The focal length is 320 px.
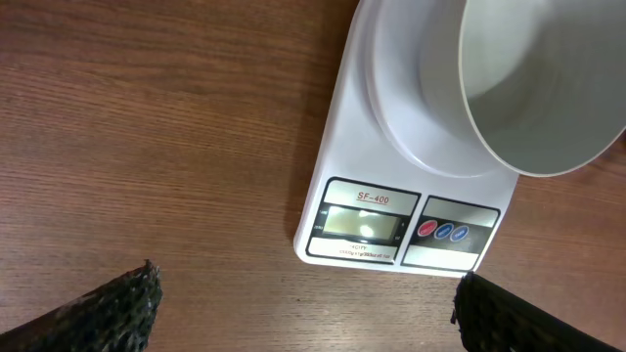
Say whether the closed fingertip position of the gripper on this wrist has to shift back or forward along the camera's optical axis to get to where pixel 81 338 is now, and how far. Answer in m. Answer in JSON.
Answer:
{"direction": "back", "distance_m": 0.032}

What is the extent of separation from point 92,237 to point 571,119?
0.281m

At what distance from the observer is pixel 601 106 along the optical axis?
0.170 m

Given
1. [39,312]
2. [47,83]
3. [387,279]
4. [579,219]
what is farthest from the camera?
[579,219]

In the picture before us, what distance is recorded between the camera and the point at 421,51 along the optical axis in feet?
0.543

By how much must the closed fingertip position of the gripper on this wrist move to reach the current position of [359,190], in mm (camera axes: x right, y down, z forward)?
(30, -25, 104)

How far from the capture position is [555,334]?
0.203 ft

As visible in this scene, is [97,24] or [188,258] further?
[188,258]

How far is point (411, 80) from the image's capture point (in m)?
0.173

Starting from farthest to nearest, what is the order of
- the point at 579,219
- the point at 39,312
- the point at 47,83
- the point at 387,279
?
the point at 579,219 > the point at 387,279 > the point at 39,312 > the point at 47,83

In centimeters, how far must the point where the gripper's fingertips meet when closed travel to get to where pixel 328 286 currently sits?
14.7

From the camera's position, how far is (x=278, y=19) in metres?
0.185

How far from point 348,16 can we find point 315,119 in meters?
0.067

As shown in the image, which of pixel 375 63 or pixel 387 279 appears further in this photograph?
pixel 387 279

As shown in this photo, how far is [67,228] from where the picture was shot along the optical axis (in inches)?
6.95

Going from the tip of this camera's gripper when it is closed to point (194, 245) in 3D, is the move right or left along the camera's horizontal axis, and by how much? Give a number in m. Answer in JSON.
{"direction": "left", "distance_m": 0.074}

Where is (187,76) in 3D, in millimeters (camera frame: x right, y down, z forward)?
(-71, -56, 178)

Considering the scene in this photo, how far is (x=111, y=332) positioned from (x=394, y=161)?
0.544ft

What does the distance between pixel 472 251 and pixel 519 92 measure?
0.121 m

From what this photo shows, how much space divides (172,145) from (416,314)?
0.229 metres

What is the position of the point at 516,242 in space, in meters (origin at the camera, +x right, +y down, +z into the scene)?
(0.181, 0.058, 0.280)

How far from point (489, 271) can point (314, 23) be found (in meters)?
0.250

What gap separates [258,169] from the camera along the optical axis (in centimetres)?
20.0

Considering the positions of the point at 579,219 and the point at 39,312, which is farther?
the point at 579,219

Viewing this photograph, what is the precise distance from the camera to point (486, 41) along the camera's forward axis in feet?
0.585

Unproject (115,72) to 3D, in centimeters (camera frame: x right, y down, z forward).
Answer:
(-10.5, -5.5, 16.8)

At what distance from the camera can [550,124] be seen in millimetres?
183
